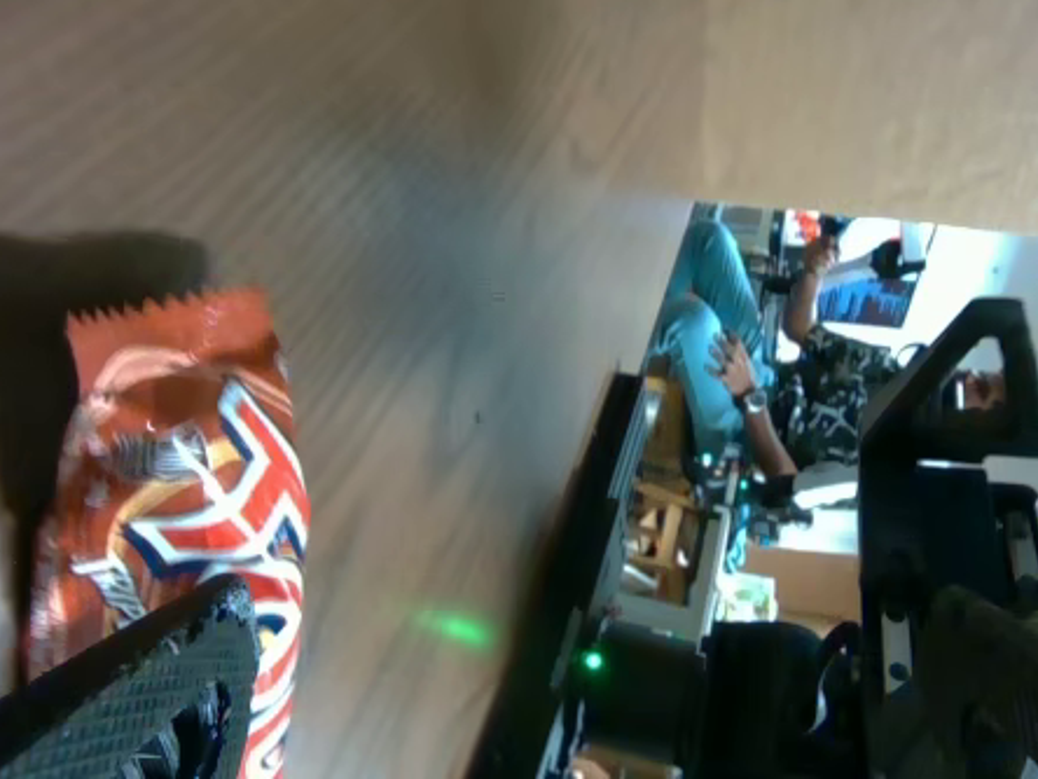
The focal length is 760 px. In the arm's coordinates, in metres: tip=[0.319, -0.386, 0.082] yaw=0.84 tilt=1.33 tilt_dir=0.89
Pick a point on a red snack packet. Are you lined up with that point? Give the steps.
Red snack packet: at (183, 508)
Going straight down, the gripper lands at: (136, 539)
Error right in the image ≈ 0.004 m
Error up in the image ≈ 0.005 m
Image right, in the arm's axes = (cos(yaw), sin(yaw)) = (cos(0.84), sin(0.84)) = (0.667, 0.745)
Image up, in the arm's axes = (-sin(yaw), cos(yaw)) = (-0.745, 0.667)
Move = error right × image right + error up × image up = 0.004 × (0.667, 0.745) + 0.005 × (-0.745, 0.667) = (-0.001, 0.006) m
Goal = tip + move = (0.319, -0.386) + (-0.001, 0.006) = (0.318, -0.380) m
Length of the move = √((-0.001)² + 0.006²) = 0.006 m
Lined up (within 0.02 m)? 0.006 < 0.02, so yes
